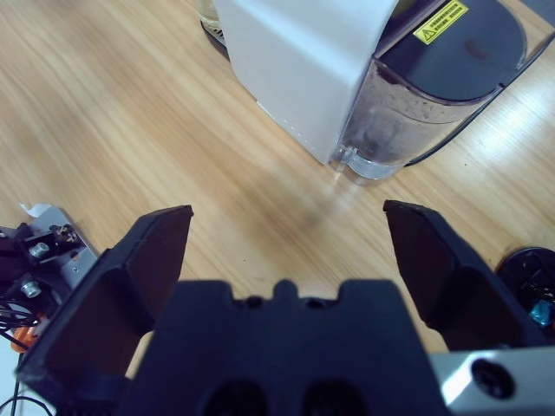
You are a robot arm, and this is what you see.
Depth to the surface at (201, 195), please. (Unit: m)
0.319 meters
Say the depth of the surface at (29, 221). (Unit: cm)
31.3 centimeters
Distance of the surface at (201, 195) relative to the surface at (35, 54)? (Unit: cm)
35.0 centimeters
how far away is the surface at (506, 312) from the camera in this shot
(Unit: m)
0.062 meters
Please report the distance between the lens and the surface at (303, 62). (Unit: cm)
20.7 centimeters
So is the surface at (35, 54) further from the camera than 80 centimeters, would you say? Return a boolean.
False
